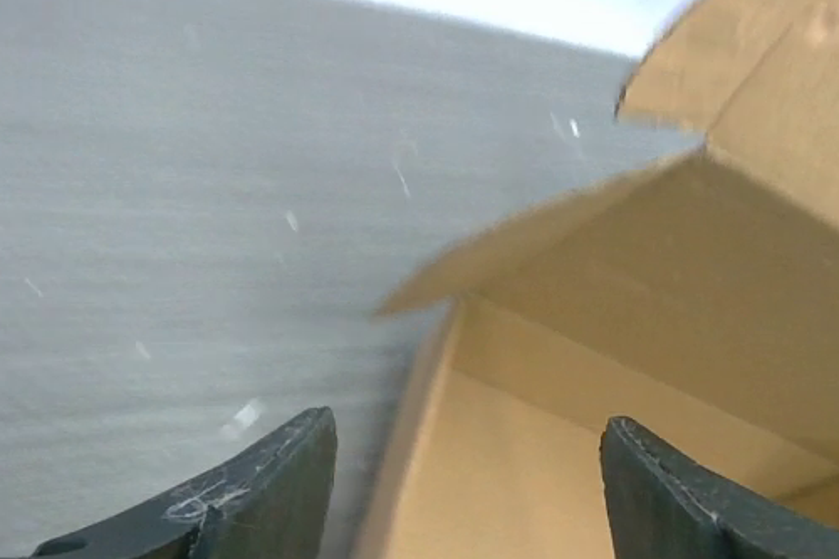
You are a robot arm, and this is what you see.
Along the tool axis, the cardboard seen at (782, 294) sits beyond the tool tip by 5.9 centimetres.
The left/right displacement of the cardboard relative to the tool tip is 9.8 centimetres to the right.
